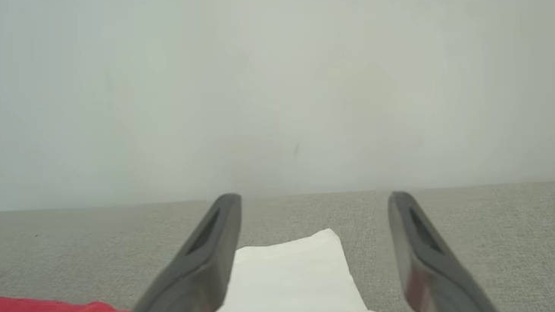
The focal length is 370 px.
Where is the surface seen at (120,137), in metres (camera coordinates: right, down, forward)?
(-0.237, -0.028, 0.605)

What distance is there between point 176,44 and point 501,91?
16.30 inches

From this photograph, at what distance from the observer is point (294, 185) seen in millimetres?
556

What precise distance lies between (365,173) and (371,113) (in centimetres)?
8.8

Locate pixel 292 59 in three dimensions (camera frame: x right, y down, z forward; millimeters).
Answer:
(20, -122, 475)

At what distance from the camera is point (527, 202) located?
0.30m

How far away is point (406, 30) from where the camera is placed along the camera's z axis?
1.377 feet

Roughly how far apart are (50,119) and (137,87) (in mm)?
177

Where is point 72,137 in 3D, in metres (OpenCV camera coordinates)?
(-0.322, -0.029, 0.632)

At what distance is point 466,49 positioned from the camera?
0.41 metres

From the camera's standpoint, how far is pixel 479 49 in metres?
0.40

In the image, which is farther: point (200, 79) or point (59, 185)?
point (59, 185)

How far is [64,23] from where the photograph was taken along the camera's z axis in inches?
21.51

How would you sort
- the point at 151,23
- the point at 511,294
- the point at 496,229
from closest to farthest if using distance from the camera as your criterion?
1. the point at 511,294
2. the point at 496,229
3. the point at 151,23

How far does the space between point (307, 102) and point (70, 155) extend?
40.9cm

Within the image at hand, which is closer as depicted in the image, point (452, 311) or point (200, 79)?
point (452, 311)

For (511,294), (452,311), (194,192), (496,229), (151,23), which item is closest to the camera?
(452,311)

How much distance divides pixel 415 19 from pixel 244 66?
22.0 cm

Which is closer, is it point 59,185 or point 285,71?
point 285,71

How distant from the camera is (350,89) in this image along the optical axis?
1.540ft

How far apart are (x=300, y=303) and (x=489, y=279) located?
126mm

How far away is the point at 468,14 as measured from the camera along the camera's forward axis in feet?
1.29

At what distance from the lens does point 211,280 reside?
84 millimetres
